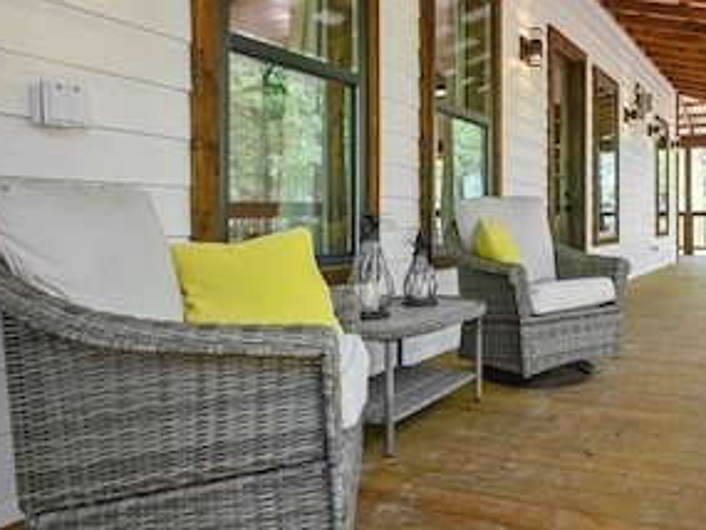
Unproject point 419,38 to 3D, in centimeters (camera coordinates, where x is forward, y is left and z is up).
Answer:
(364, -40, 128)

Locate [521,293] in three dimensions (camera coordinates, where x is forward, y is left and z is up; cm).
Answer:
(297, -80, -13)

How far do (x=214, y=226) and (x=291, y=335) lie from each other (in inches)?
49.1

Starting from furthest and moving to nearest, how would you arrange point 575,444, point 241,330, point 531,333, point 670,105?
point 670,105
point 531,333
point 575,444
point 241,330

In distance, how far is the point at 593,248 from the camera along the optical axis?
6426 millimetres

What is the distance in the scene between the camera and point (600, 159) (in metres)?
6.71

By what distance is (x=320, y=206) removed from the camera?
10.4 ft

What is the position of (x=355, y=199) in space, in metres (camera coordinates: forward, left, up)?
(3.28, -0.04, 0.33)

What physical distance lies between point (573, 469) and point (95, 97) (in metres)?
1.92

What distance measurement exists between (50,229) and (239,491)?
714 millimetres

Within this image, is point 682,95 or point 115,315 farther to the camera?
point 682,95

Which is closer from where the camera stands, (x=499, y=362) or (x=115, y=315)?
(x=115, y=315)

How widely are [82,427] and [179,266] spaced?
0.55 meters

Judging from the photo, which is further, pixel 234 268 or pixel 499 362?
pixel 499 362

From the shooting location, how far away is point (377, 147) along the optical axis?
3316 millimetres

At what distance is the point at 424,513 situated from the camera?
6.26 ft

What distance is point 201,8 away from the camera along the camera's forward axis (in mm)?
2502

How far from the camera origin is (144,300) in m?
1.77

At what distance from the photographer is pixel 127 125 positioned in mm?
2339

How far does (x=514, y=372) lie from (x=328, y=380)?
1.83 metres

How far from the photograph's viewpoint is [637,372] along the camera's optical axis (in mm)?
3193

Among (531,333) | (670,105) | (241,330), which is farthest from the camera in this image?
(670,105)

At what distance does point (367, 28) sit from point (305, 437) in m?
2.35
